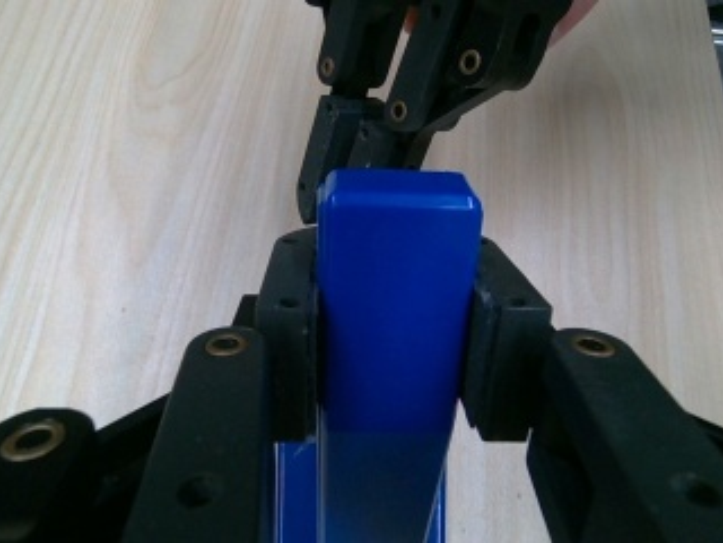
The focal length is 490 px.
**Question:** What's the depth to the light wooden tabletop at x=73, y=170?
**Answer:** 199mm, roughly.

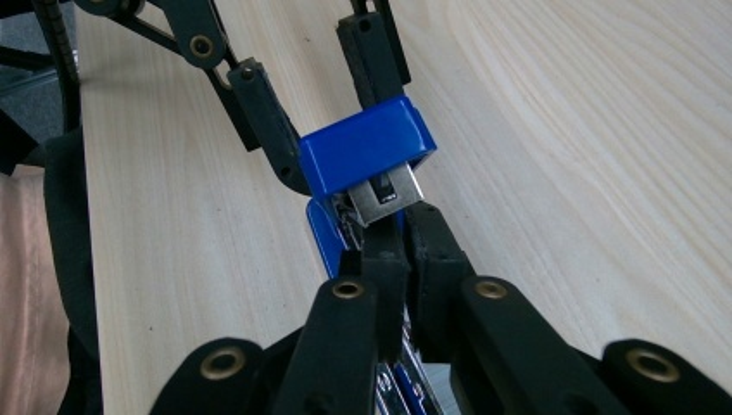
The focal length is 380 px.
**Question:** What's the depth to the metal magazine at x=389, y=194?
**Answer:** 81mm, roughly.

